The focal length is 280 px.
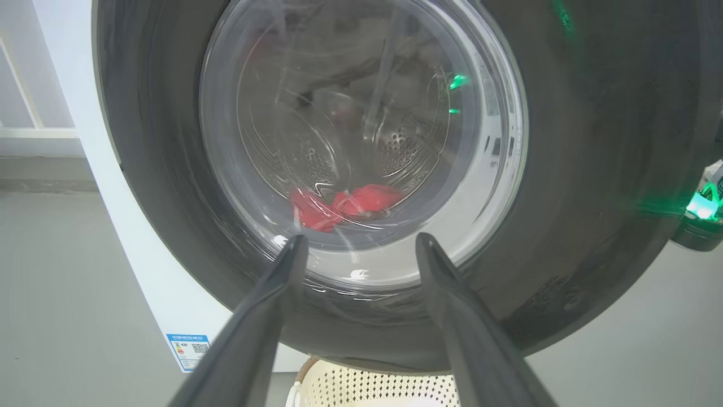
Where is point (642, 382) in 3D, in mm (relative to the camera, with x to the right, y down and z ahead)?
(600, 350, 552)

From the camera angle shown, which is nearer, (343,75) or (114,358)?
(343,75)

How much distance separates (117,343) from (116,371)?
7.5 cm

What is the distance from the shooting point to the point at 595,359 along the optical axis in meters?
0.600

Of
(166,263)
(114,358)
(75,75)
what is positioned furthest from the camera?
(114,358)

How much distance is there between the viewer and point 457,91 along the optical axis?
29.8 cm

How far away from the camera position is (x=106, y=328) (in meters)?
0.602

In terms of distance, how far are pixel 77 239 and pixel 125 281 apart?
0.339m

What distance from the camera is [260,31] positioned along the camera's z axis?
0.268 metres

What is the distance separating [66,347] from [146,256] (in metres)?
0.459

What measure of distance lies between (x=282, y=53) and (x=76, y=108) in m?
0.223

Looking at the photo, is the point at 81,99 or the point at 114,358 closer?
the point at 81,99

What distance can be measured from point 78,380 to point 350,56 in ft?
2.501

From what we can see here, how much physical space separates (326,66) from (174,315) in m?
0.433

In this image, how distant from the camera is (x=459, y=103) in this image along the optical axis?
0.301 metres

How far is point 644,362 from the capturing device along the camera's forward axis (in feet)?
1.950

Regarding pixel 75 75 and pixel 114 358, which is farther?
pixel 114 358

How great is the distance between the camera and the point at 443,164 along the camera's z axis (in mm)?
348

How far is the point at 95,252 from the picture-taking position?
81.5 centimetres

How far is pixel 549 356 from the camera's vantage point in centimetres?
60.4

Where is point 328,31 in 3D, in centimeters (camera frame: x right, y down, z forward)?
(-3.6, -19.4, 27.8)

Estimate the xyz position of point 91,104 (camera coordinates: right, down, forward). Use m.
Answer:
(-0.281, -0.118, 0.267)

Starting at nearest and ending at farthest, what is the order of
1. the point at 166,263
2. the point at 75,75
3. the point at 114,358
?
the point at 75,75
the point at 166,263
the point at 114,358
